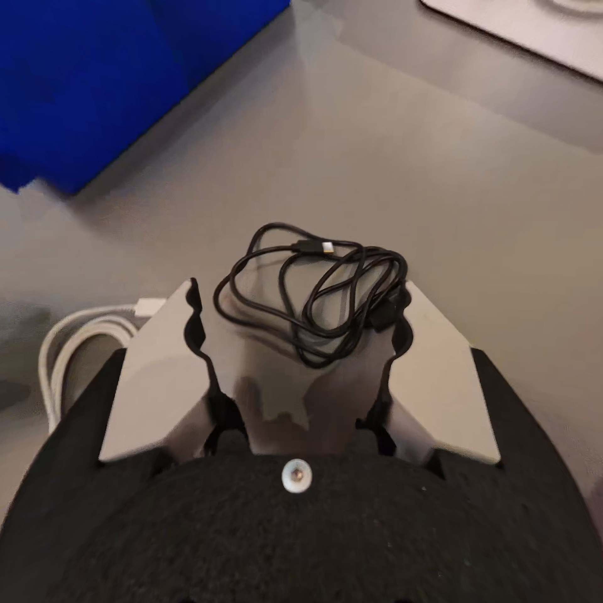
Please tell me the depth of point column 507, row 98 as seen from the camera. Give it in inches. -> 7 inches
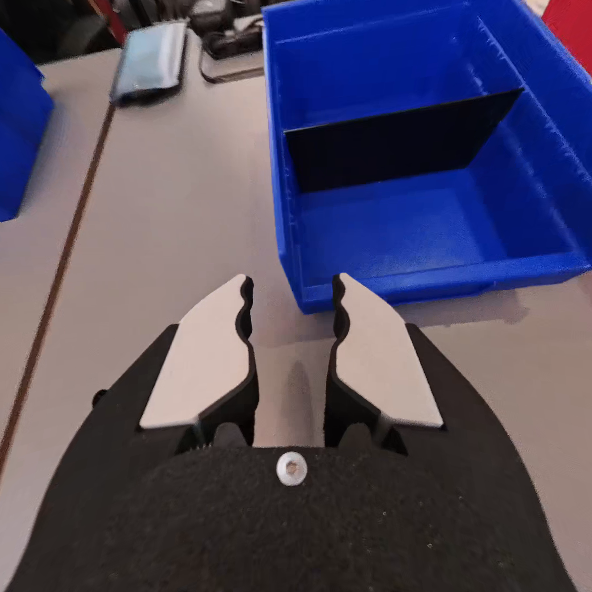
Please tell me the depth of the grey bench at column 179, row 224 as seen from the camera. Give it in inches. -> 12 inches
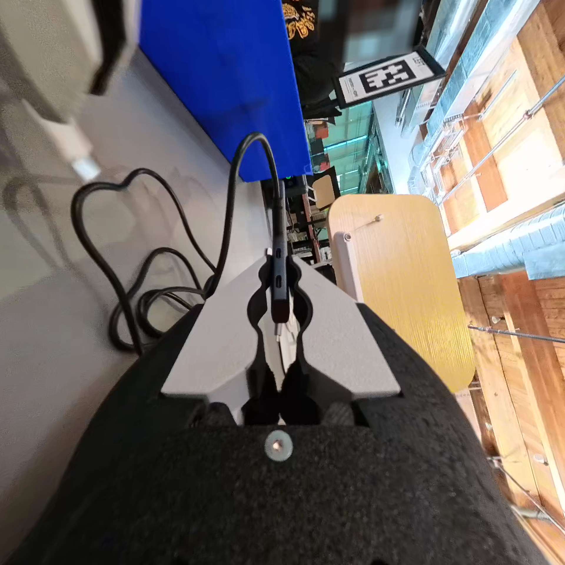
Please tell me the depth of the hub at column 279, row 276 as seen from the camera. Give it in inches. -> 5 inches
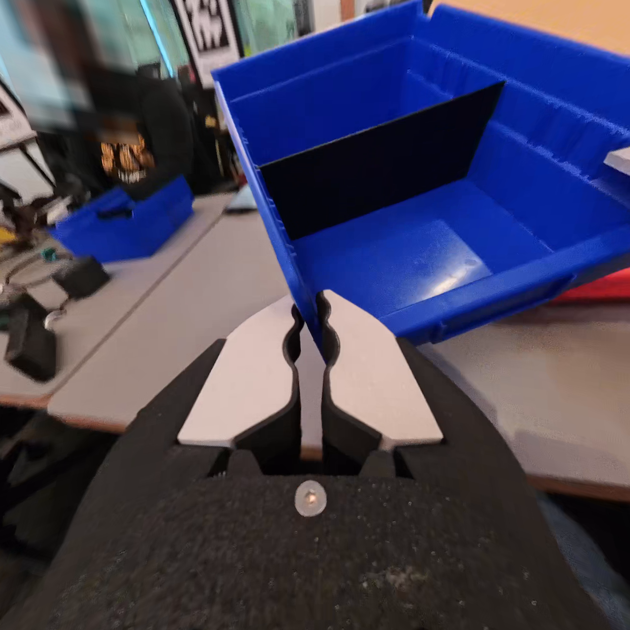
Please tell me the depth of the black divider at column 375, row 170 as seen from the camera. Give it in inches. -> 9 inches
